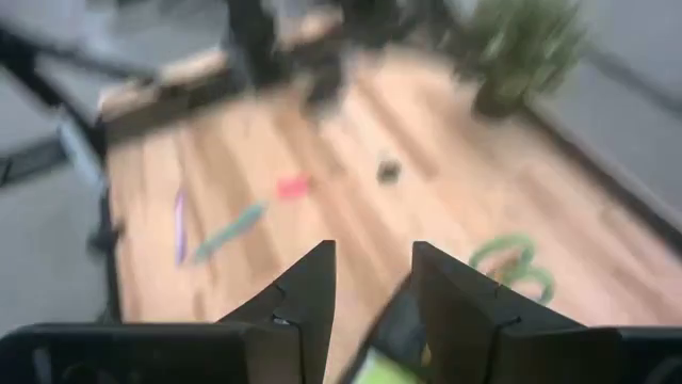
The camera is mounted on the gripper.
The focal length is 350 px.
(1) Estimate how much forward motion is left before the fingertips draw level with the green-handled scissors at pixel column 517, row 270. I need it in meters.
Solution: 0.314
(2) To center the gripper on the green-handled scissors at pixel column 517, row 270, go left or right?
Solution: right
